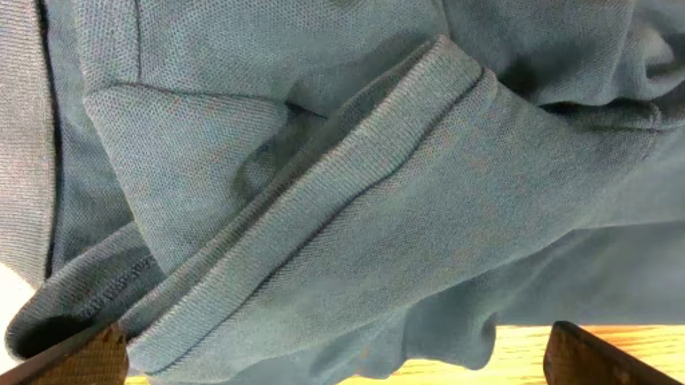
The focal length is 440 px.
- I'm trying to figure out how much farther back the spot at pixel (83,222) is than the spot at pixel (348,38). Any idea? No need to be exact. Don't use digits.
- twenty-nine millimetres
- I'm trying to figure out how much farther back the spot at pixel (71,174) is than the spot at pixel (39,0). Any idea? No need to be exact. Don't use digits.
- twenty-six millimetres
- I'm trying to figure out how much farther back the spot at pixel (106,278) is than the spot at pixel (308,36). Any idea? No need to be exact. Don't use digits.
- twenty-four millimetres
